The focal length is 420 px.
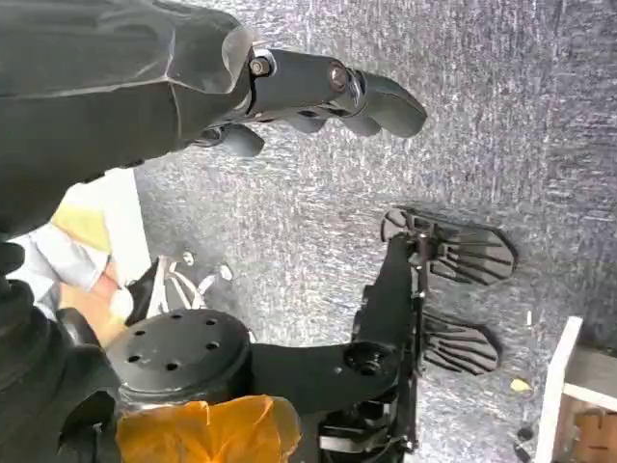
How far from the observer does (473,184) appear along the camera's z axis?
2.532ft

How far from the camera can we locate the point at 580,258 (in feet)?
2.269

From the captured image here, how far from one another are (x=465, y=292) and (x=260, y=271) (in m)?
0.613

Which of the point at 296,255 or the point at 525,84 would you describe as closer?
the point at 525,84

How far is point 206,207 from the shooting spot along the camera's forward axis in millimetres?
1321

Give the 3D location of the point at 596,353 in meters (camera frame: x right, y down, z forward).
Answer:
(0.489, 0.207, 0.687)

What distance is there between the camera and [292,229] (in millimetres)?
1105

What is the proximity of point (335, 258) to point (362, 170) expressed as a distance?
25.3 cm

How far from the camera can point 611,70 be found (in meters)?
0.599

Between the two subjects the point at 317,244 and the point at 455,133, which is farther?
the point at 317,244

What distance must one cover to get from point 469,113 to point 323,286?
1.865ft

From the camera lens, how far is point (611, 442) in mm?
699

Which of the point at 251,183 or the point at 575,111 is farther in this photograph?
the point at 251,183

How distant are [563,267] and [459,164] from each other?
258 millimetres

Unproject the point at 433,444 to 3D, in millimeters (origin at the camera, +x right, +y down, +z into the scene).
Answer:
(316, 539, 1031)

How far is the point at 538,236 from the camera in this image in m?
0.726

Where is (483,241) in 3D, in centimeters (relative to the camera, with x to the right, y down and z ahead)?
(33.4, 1.9, 78.4)

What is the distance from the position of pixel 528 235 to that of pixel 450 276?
0.177 m

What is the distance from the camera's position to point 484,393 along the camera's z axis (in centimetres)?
89.1

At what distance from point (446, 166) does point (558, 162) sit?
18.9cm

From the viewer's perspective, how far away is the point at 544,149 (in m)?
0.682
